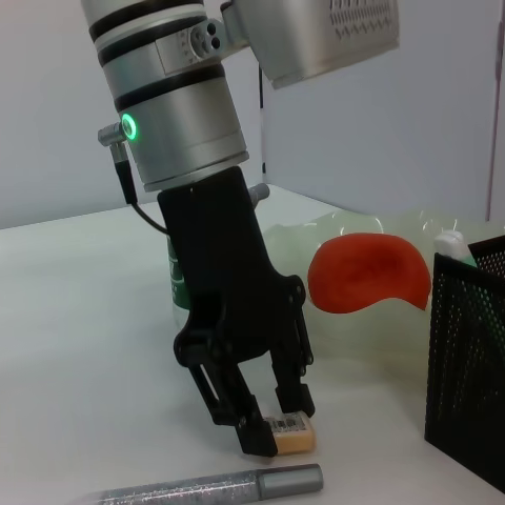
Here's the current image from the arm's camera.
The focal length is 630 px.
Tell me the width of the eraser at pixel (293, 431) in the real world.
That'd be about 0.9 in.

